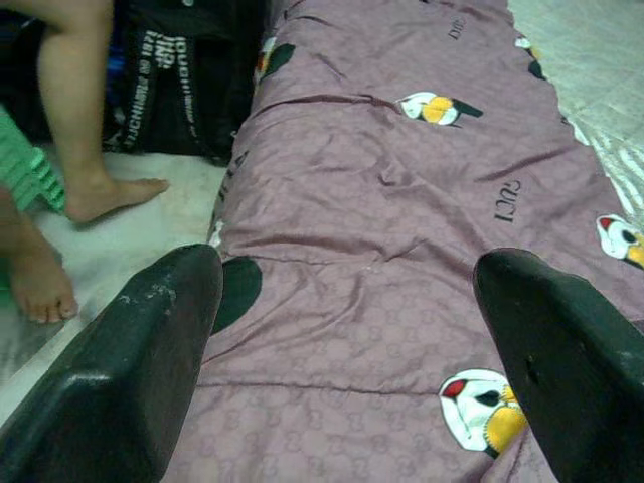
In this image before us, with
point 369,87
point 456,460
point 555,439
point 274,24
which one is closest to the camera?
point 555,439

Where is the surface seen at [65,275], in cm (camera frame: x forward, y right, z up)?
(82.3, -52.5, -7.3)

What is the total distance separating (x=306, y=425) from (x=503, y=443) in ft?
0.491

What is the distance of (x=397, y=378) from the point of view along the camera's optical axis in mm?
339

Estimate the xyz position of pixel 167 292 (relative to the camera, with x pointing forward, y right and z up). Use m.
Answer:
(0.070, -0.027, -0.009)

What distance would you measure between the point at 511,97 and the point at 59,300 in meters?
0.912

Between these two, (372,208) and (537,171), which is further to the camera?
(537,171)

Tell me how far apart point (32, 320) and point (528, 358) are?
3.098 feet

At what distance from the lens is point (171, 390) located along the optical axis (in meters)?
0.070

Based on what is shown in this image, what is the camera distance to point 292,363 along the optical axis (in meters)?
0.343

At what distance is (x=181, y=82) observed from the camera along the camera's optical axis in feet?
3.093

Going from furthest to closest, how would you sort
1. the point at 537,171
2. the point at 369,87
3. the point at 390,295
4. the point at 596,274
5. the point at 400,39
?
the point at 400,39 → the point at 369,87 → the point at 537,171 → the point at 596,274 → the point at 390,295

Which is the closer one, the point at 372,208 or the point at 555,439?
the point at 555,439

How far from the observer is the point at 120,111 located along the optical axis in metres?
1.035

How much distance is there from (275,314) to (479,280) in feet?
0.953

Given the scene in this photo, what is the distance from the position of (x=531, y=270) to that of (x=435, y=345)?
301 millimetres

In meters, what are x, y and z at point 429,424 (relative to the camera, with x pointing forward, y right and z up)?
(0.318, 0.081, -0.144)

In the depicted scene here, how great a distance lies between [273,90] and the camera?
2.092 feet

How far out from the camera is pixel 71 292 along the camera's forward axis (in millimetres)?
822

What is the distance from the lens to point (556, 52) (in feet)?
2.867

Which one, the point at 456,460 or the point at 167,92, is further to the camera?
the point at 167,92

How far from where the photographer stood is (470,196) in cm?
49.7

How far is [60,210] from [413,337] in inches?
35.09
